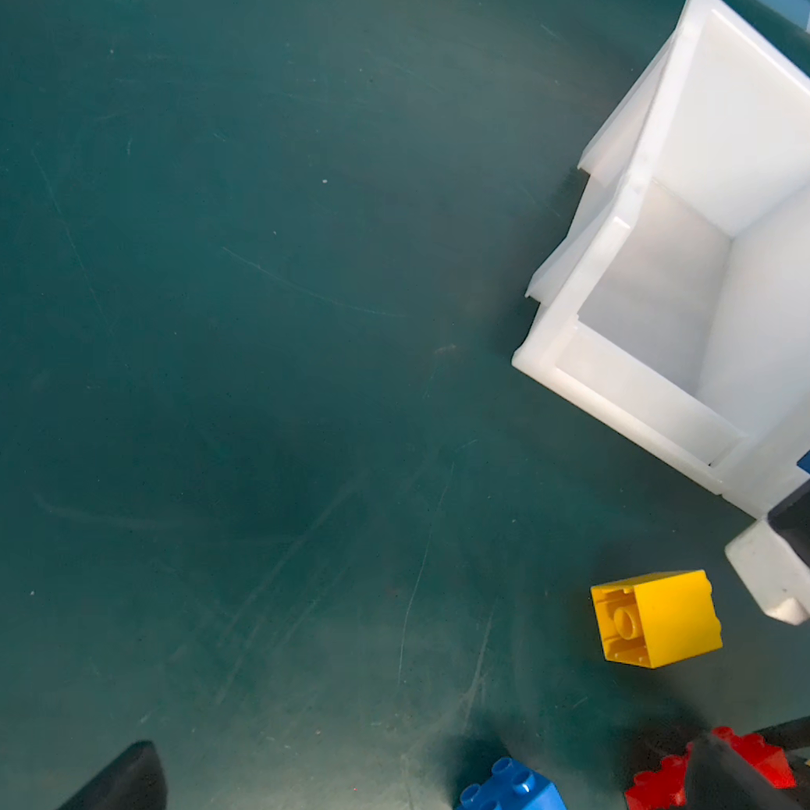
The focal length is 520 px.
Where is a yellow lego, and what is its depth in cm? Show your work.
Position in the image: (659, 623)
Edge pixels: (600, 632), (713, 607)
Apparent size = sqrt((713 - 600)**2 + (632 - 607)**2) = 116 px
True size ~ 4.8 cm
Distance = focal length * true size / apparent size = 520 * 4.8 / 116 = 21.5 cm
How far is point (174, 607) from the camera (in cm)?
18.9
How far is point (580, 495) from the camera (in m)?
0.250
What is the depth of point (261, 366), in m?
0.217
